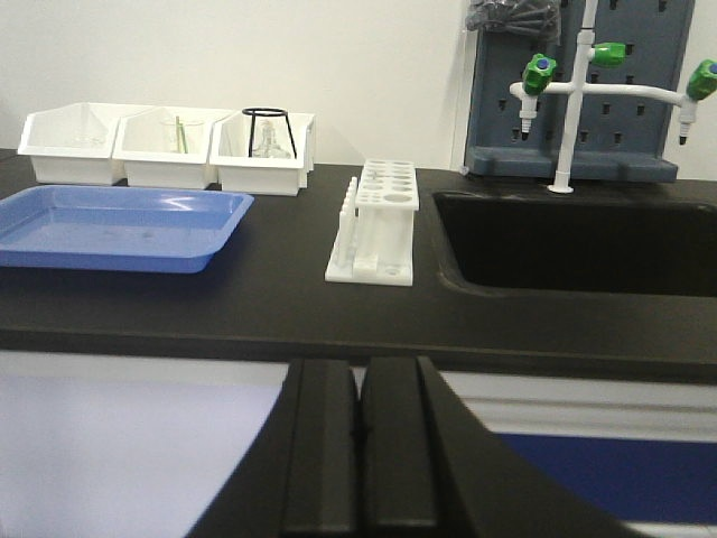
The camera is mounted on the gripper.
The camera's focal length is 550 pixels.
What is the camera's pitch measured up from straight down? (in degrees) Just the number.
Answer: 66
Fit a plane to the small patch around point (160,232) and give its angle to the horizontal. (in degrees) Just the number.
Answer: 2
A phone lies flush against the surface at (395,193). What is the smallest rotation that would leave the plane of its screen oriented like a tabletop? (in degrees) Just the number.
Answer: 1
